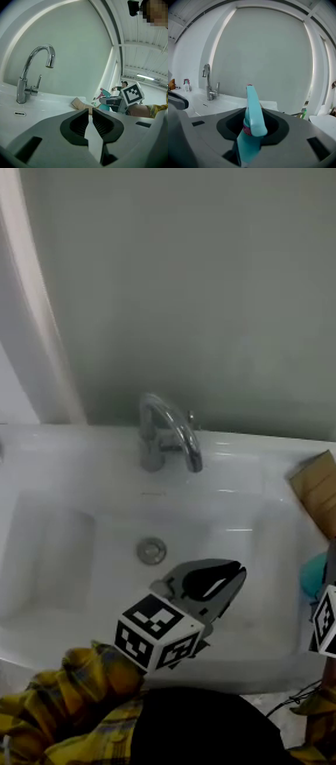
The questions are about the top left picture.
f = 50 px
i need the depth for the surface at x=75, y=92
[cm]
73.7 cm
What depth would a depth sensor at the camera report for the bottle at x=105, y=95? [cm]
23.7 cm
What depth would a depth sensor at the camera report for the surface at x=98, y=80? [cm]
120.4 cm
Can you tell if the surface at x=118, y=61 is more than 99 cm away from the camera? Return a boolean.
True
What depth does the camera see the surface at x=54, y=83 at? [cm]
47.1 cm
